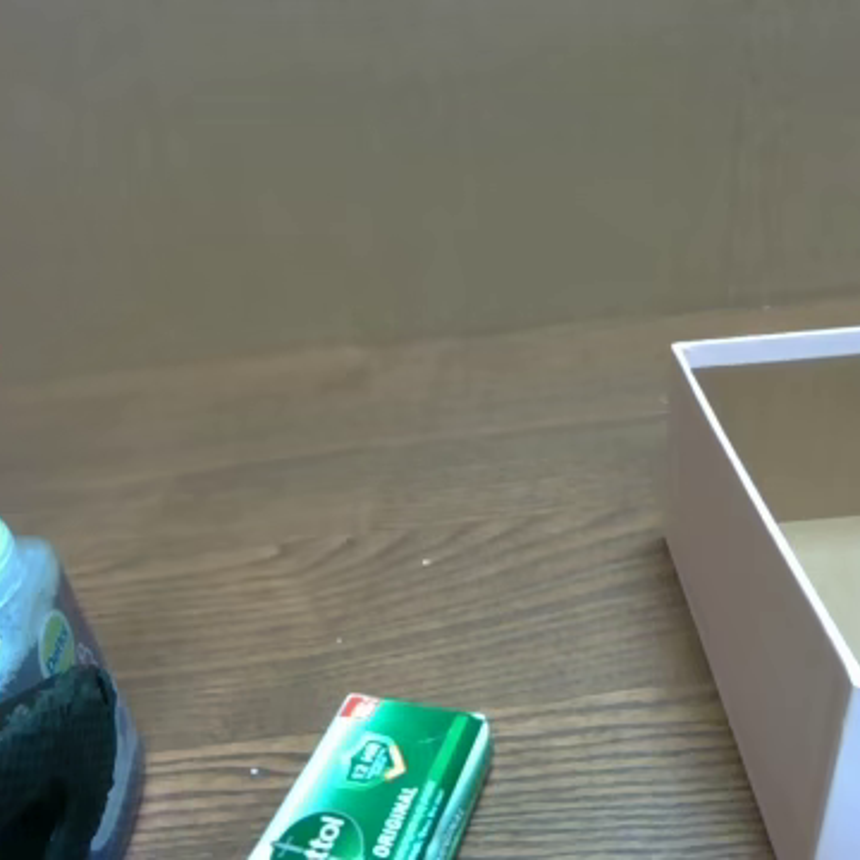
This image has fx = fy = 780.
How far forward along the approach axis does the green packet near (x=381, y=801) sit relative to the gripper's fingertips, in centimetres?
Approx. 9.4 cm
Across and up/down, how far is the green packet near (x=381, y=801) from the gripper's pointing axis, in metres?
0.037 m left, 0.136 m down
